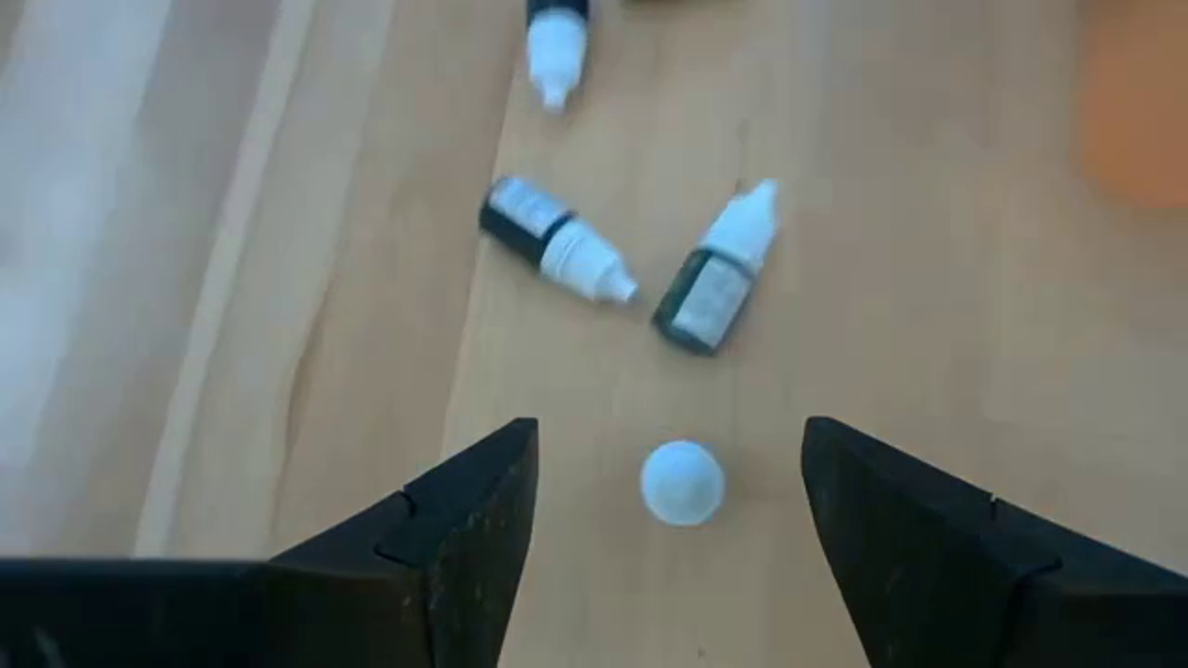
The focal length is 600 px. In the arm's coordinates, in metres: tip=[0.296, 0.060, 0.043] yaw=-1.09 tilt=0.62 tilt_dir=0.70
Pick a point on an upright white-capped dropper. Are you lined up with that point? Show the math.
Upright white-capped dropper: pixel (685, 483)
Spot straight below the gripper: (660, 451)
Gap right in the picture: about 0.004 m
Gap up in the picture: about -0.007 m
Picture right, in the arm's axes = (cos(yaw), sin(yaw)) = (cos(-1.09), sin(-1.09)) = (0.462, -0.887)
Picture up, in the arm's axes = (-sin(yaw), cos(yaw)) = (0.887, 0.462)
Move = gap right * picture right + gap up * picture up = 0.004 * (0.462, -0.887) + (-0.007) * (0.887, 0.462) = (-0.004, -0.007) m
Goal = tip + move = (0.296, 0.060) + (-0.004, -0.007) = (0.292, 0.053) m
Distance to move = sqrt((-0.004)^2 + (-0.007)^2) = 0.008 m
Lined up (within 0.02 m)? 0.008 < 0.02, so yes
